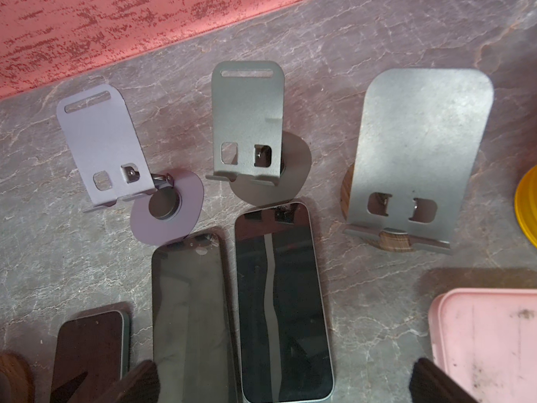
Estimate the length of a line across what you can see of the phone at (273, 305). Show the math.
Physical size ≈ 6.9 cm
Edge pixels: (238, 310), (321, 299)
Apparent size = sqrt((321 - 238)^2 + (310 - 299)^2) = 84 px
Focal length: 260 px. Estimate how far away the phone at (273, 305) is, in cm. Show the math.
Distance from the camera = focal length * physical size / apparent size = 260 * 6.9 / 84 = 21.4 cm
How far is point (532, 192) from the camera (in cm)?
19.0
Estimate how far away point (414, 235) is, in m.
0.180
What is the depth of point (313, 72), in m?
0.298
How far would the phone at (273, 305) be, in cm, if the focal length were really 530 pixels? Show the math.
Distance from the camera = focal length * physical size / apparent size = 530 * 6.9 / 84 = 43.5 cm
